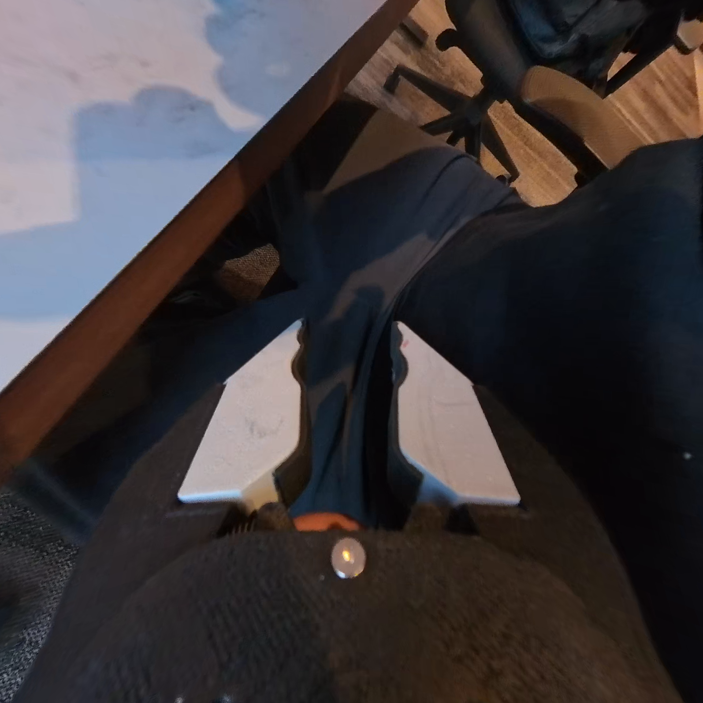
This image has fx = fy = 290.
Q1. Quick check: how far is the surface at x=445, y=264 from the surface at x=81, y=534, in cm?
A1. 29.5 cm.

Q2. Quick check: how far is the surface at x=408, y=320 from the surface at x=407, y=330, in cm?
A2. 9.1 cm.

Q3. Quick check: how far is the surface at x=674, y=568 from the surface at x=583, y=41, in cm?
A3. 105.0 cm.

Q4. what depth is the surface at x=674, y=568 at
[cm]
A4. 10.1 cm.

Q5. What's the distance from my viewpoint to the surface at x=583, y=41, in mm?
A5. 670 mm.

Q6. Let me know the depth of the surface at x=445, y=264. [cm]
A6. 21.9 cm.

